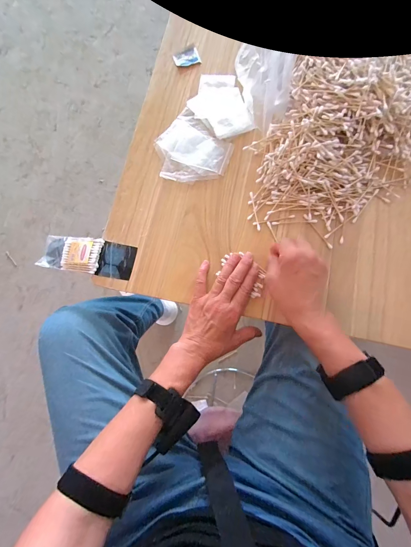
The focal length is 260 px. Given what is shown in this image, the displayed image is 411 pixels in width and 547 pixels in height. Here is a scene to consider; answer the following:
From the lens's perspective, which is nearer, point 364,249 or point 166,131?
point 364,249

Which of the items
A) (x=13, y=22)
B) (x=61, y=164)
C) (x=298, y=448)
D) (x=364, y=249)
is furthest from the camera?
(x=13, y=22)

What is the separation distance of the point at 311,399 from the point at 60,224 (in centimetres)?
106.7

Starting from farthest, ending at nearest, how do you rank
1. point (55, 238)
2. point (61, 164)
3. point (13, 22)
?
point (13, 22)
point (61, 164)
point (55, 238)

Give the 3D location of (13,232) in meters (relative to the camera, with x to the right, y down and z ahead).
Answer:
(-0.770, -0.163, 1.044)

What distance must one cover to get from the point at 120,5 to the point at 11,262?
52.36 inches

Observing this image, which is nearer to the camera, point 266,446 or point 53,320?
point 266,446

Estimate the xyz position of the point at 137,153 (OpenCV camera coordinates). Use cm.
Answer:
(-12.7, -22.7, 49.2)

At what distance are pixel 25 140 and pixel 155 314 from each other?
3.351 ft

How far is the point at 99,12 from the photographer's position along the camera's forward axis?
127.5 cm

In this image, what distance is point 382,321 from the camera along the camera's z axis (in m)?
0.40

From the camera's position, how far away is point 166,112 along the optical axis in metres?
0.51

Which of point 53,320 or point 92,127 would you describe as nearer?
point 53,320

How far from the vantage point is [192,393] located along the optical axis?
0.86m

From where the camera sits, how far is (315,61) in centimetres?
43.5

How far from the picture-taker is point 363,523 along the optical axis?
32.5 cm

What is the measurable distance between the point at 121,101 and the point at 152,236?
3.292ft

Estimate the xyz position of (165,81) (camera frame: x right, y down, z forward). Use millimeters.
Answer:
(-81, -384, 523)

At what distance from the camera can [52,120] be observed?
113.8 centimetres

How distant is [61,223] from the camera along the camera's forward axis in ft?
3.44

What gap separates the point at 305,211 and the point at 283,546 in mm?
427

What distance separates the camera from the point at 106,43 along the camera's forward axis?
1243 mm

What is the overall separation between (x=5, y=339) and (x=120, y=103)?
1052 millimetres
